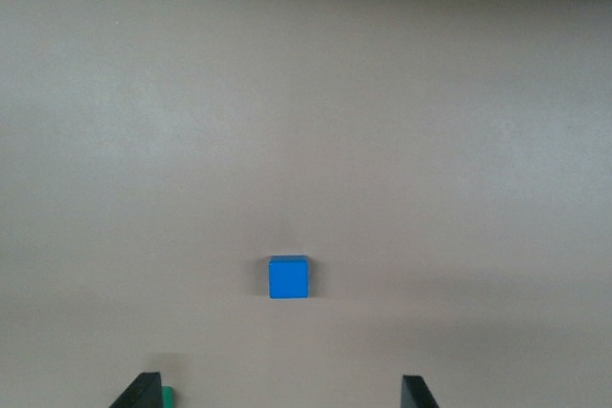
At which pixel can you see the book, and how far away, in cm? I'd need a view that shows the book, and this one doesn't.
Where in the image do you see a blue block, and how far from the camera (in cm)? (288, 279), 53.6 centimeters
